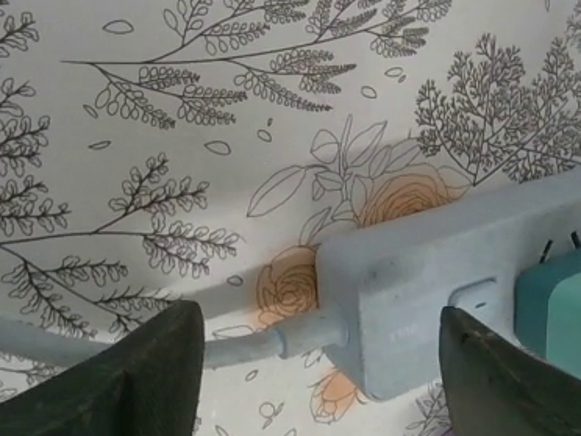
Judging by eye, the grey power strip at (523, 214) is 17.8 centimetres from the camera.
Checking the surface at (330, 44) against the surface at (431, 435), the one with less depth is the surface at (330, 44).
The image puts the surface at (559, 194) at a depth of 18.9 centimetres.
Seen from the camera, the surface at (464, 175) lies at a depth of 20.0 centimetres.
Between the surface at (39, 397) and the surface at (128, 343), the one lying at greater depth is the surface at (128, 343).
In camera coordinates, the surface at (283, 72) has a depth of 16.4 centimetres.
